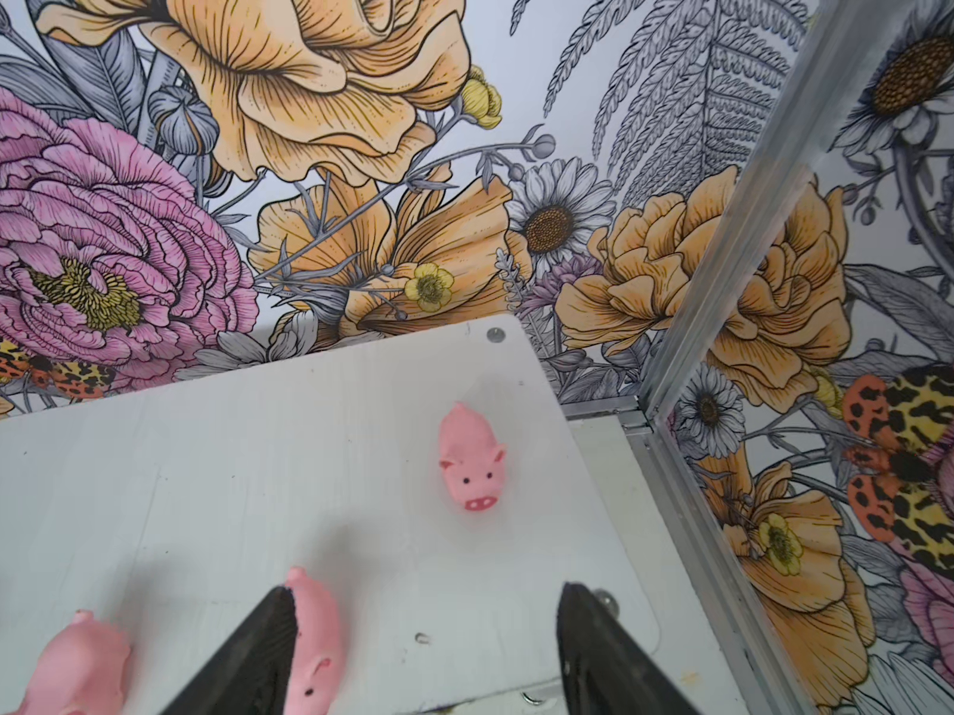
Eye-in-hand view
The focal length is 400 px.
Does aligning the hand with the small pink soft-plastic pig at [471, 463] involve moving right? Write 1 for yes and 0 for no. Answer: 1
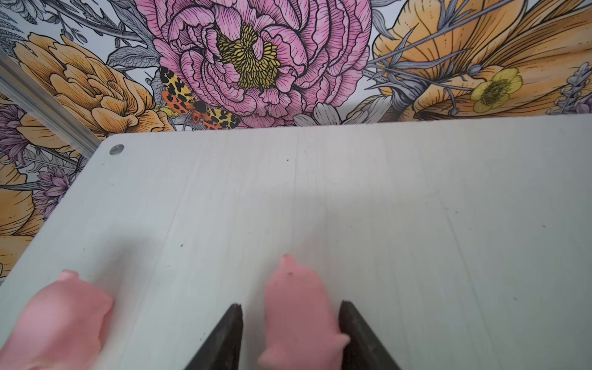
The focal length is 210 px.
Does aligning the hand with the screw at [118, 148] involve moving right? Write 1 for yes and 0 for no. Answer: 0
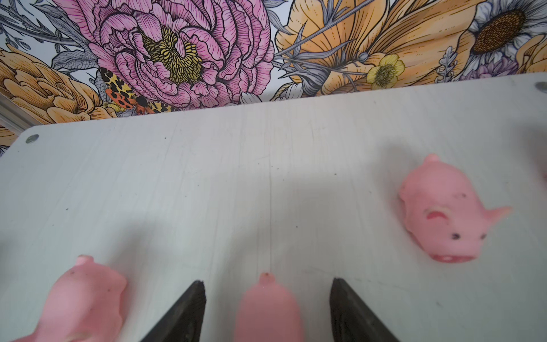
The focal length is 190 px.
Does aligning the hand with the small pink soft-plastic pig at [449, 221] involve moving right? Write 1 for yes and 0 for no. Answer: 1
